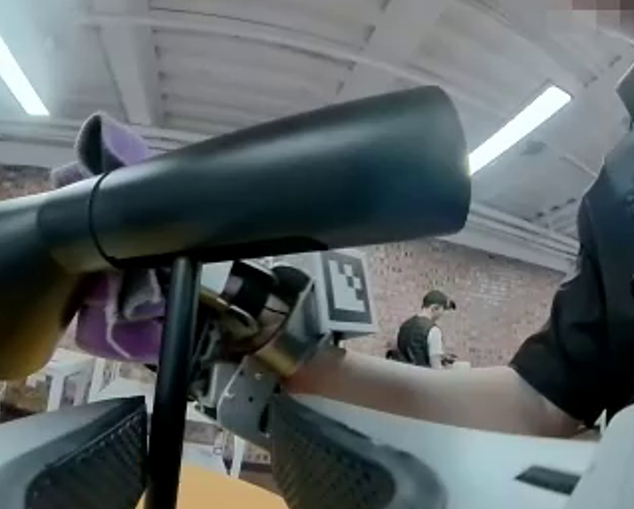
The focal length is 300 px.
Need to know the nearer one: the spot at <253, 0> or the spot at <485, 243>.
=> The spot at <253, 0> is closer to the camera.
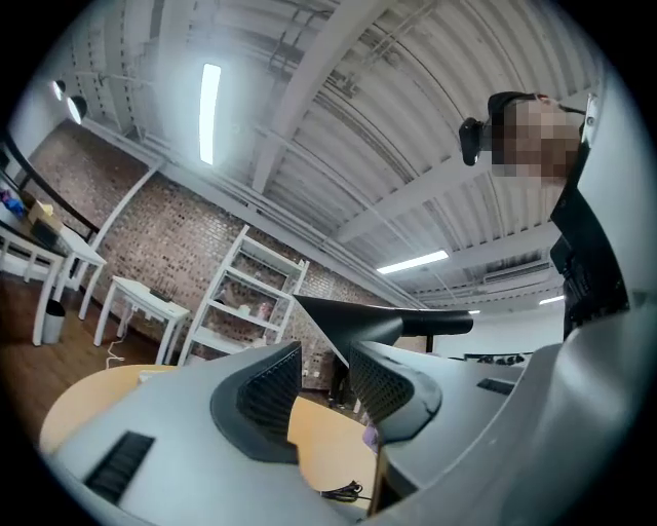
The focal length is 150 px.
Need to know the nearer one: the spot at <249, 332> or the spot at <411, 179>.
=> The spot at <411, 179> is closer to the camera.
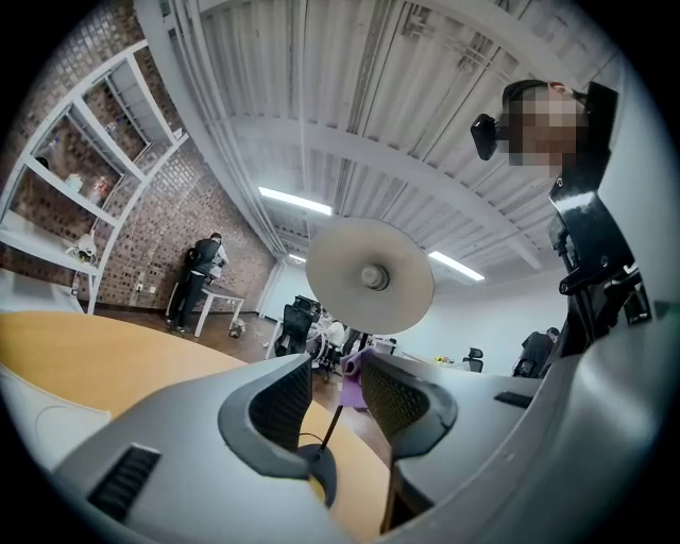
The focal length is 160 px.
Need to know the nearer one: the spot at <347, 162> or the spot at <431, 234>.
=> The spot at <347, 162> is closer to the camera.
